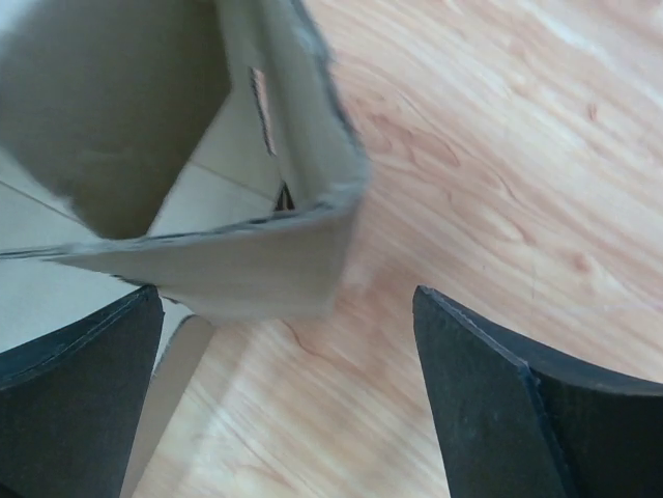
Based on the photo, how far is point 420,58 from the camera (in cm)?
25.7

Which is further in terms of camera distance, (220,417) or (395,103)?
(395,103)

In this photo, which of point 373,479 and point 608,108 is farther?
point 608,108

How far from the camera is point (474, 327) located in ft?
0.356

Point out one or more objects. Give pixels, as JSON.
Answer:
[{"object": "box", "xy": [246, 259]}]

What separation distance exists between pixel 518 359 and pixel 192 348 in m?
0.184

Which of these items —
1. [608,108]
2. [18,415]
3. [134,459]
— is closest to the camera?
[18,415]

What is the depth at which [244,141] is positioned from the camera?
0.800 feet

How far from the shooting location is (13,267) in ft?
0.776

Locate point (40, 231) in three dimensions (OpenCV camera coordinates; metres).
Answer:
(-0.168, -0.010, 0.240)

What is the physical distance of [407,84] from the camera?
25.5 cm

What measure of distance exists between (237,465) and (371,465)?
0.224 feet

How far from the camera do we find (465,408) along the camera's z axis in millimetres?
104

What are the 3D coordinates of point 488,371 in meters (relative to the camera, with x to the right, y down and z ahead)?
(0.031, 0.024, 0.092)

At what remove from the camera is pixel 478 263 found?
24.2 centimetres

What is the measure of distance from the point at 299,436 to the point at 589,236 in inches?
7.21

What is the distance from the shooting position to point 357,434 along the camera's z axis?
229 millimetres
